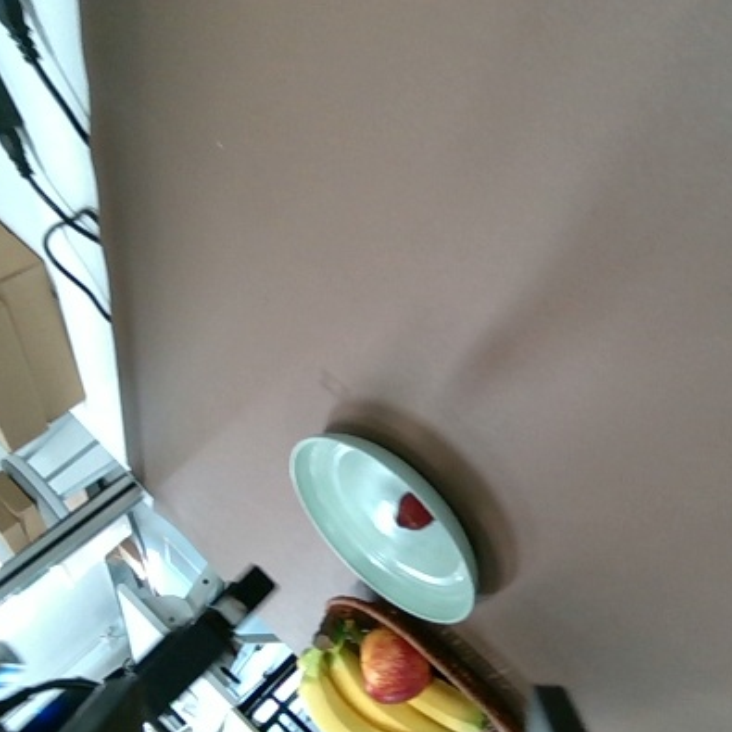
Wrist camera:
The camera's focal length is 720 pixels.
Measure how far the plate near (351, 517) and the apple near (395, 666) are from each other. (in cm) Estimated: 15.4 cm.
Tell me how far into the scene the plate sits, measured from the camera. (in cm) 63.3 cm from the camera.
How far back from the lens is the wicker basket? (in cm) Depth: 65.5 cm.
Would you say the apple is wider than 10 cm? No
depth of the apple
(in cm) Its depth is about 67.3 cm.
